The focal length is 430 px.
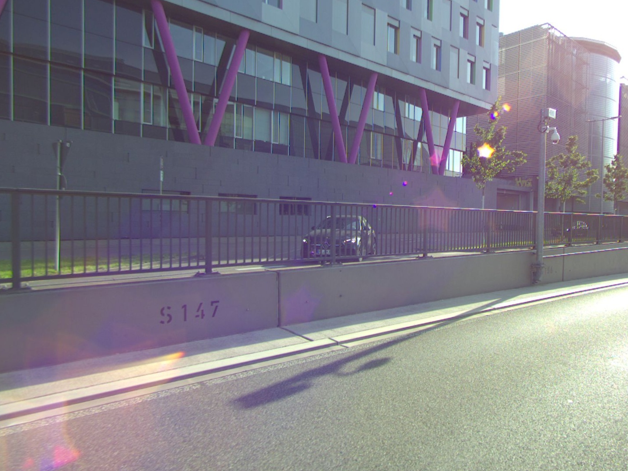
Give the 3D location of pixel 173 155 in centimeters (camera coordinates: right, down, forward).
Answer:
(-727, -402, 2281)

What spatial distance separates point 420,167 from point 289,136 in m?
14.5

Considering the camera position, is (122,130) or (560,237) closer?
(560,237)

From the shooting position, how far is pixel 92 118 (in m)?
21.7

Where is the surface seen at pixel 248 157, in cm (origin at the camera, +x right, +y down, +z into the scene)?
(-380, -441, 2547)

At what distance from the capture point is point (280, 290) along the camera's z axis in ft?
20.7

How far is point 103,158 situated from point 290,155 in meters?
10.7

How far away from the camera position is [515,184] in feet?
152

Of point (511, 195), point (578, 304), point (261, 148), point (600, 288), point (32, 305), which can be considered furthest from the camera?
point (511, 195)

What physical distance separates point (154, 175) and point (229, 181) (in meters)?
4.12

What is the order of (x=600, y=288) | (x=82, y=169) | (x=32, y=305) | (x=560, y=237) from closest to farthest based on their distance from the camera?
(x=32, y=305), (x=600, y=288), (x=560, y=237), (x=82, y=169)

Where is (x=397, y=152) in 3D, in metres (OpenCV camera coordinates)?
(7.05, -6.78, 36.12)

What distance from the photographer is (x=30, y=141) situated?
19.2 m

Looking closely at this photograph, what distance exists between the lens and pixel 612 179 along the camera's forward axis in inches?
1300

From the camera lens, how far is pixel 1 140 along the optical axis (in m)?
18.5

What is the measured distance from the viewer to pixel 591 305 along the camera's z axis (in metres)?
8.34

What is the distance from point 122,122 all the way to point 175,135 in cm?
270

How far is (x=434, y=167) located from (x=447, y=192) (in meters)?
2.58

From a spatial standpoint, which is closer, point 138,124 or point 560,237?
point 560,237

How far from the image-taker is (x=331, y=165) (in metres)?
29.3

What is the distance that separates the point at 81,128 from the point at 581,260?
21.9 metres

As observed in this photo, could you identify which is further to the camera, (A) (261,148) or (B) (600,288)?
(A) (261,148)

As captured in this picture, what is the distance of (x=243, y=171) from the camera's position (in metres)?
25.3
